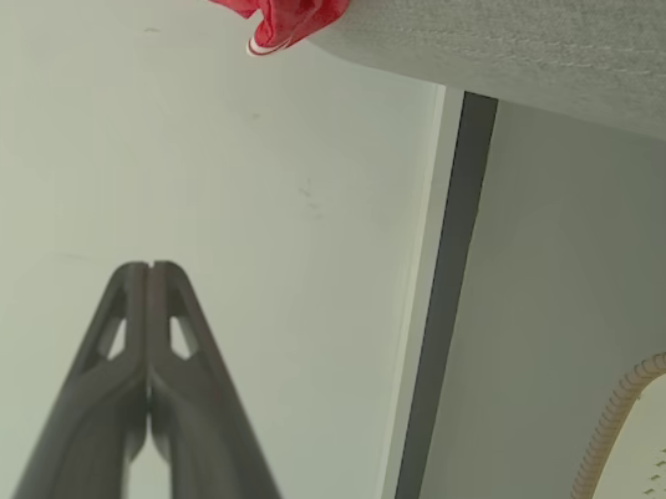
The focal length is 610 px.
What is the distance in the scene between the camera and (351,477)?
887mm

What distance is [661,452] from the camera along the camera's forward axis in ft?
1.486

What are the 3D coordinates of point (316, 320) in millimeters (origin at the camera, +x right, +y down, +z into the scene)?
(-21, 87, 755)

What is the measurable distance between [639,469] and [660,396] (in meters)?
0.074

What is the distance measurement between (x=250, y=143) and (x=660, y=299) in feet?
1.263

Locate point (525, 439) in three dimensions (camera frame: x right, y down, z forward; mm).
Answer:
(204, 208, 716)

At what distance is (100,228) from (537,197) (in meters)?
0.454

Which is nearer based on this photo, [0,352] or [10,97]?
[10,97]

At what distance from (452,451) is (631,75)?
0.723m

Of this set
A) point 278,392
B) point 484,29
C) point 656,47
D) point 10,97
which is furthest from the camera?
point 278,392

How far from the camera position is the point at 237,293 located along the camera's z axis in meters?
0.702

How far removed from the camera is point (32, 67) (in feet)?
1.727

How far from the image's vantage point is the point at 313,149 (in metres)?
0.662

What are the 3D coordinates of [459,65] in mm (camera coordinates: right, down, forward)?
(51, -78, 276)

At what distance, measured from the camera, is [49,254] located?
0.603 m

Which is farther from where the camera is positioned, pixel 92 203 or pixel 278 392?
pixel 278 392

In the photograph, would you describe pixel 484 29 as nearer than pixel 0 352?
Yes

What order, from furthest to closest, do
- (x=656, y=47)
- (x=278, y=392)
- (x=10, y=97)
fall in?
1. (x=278, y=392)
2. (x=10, y=97)
3. (x=656, y=47)

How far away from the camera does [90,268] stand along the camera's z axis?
62.5cm

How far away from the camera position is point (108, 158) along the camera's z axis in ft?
1.927

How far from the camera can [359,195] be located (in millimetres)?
703

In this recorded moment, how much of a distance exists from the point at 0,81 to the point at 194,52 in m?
0.190

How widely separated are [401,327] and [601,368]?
0.238 metres
